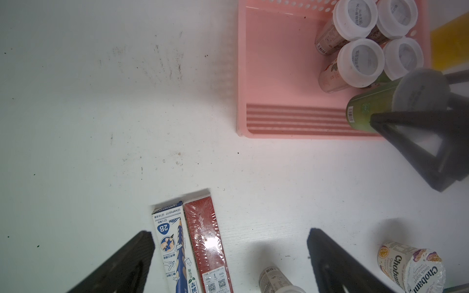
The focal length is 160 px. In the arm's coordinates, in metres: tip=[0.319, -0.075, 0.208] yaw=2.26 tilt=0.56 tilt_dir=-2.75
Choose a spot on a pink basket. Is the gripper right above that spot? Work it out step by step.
Pink basket: at (285, 108)
Where the gripper would land: (211, 182)
Error right in the picture ≈ 0.142 m
Error up in the picture ≈ 0.130 m
Picture right, in the arm's axes = (cos(yaw), sin(yaw)) = (cos(2.26), sin(2.26)) = (-0.636, 0.772)
Picture up, in the arm's axes = (-sin(yaw), cos(yaw)) = (-0.772, -0.636)
Move = error right × picture right + error up × picture up = 0.142 × (-0.636, 0.772) + 0.130 × (-0.772, -0.636) = (-0.191, 0.027) m
New position = tip + move = (0.319, -0.075) + (-0.191, 0.027) = (0.128, -0.048) m
Distance to move = √((-0.191)² + 0.027²) = 0.193 m
Lined up (within 0.02 m)? 0.193 ≥ 0.02, so no
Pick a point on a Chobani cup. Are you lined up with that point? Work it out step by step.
Chobani cup: at (412, 266)
Where the gripper would land: (211, 182)
Error right in the picture ≈ 0.352 m
Error up in the picture ≈ -0.139 m
Picture right, in the arm's axes = (cos(yaw), sin(yaw)) = (cos(2.26), sin(2.26)) = (-0.636, 0.772)
Picture up, in the arm's axes = (-sin(yaw), cos(yaw)) = (-0.772, -0.636)
Move = error right × picture right + error up × picture up = 0.352 × (-0.636, 0.772) + (-0.139) × (-0.772, -0.636) = (-0.117, 0.360) m
New position = tip + move = (0.319, -0.075) + (-0.117, 0.360) = (0.202, 0.285) m
Distance to move = √((-0.117)² + 0.360²) = 0.379 m
Lined up (within 0.02 m)? 0.379 ≥ 0.02, so no
